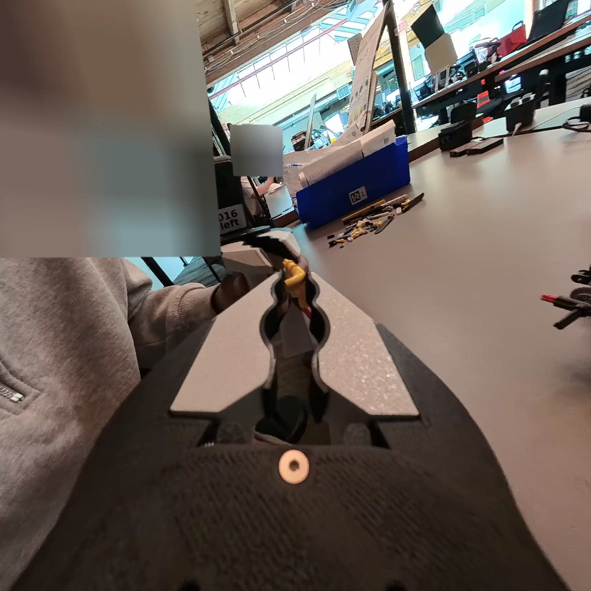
Checking: how far is the point at (579, 78) from my camera right now?
1) 856 centimetres
2) 242 centimetres
3) 1610 centimetres
4) 455 centimetres
2)
Checking: how far is the point at (232, 413) from my camera right now?
1) 3 centimetres
2) 4 centimetres
3) 6 centimetres
4) 2 centimetres
3)
Checking: how far is the point at (161, 281) from my camera right now?
1) 130 centimetres
2) 41 centimetres
3) 23 centimetres
4) 73 centimetres
4)
Checking: how far is the point at (510, 271) from my camera right now?
1) 8 centimetres
2) 14 centimetres
3) 23 centimetres
4) 40 centimetres
3)
